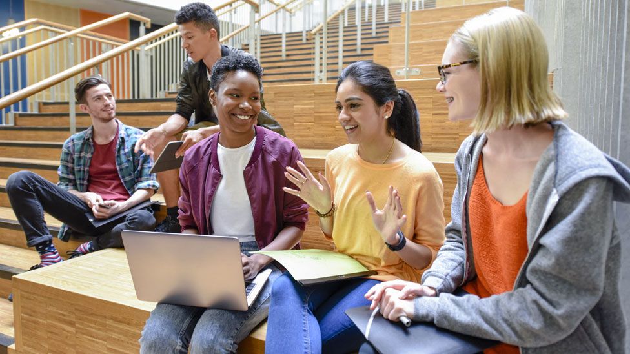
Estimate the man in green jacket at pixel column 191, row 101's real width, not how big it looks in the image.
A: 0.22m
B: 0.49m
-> B
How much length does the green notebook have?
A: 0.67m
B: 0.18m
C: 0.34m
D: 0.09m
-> C
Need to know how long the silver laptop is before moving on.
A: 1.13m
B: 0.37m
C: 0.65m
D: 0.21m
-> B
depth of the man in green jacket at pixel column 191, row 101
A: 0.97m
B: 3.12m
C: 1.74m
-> B
